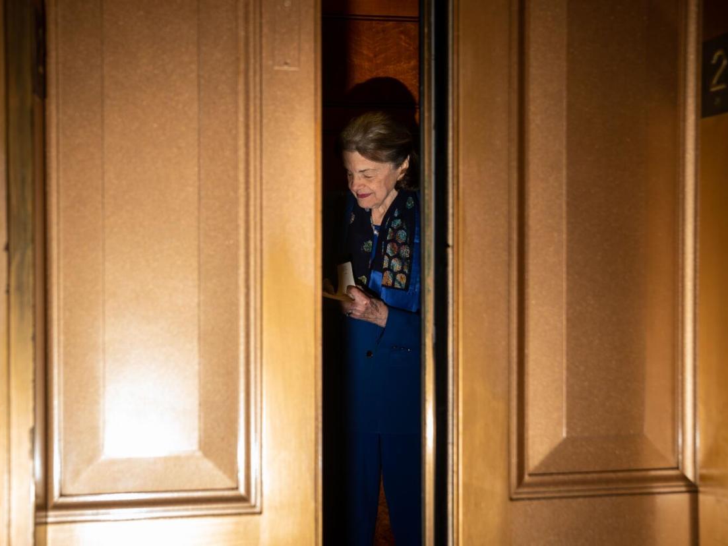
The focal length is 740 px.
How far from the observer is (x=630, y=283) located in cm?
165

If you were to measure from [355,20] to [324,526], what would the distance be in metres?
1.95

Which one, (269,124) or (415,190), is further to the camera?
(415,190)

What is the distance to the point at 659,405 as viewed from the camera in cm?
166

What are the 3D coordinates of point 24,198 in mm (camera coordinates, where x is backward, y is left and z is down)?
(-1412, 650, -142)

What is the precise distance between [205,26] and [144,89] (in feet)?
0.59

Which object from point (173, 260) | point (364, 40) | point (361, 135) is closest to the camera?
point (173, 260)

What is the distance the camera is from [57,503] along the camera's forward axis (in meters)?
1.48

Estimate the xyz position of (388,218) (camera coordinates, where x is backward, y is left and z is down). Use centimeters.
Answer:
(-234, -8, -17)

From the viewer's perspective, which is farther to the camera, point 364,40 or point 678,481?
point 364,40

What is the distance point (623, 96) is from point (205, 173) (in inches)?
36.2

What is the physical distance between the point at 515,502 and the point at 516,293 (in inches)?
17.8

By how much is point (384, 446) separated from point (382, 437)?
0.03m

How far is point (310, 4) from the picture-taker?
1531mm

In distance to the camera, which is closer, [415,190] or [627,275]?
[627,275]

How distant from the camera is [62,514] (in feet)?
4.86

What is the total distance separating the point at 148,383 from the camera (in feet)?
4.95

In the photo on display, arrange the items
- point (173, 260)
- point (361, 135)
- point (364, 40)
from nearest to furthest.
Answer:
point (173, 260) → point (361, 135) → point (364, 40)

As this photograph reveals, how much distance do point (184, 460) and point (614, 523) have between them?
3.09ft

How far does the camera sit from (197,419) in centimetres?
152

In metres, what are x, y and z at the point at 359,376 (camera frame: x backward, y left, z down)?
(-2.32, 0.01, 0.32)

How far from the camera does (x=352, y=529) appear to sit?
229 centimetres

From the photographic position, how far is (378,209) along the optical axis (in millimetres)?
2372
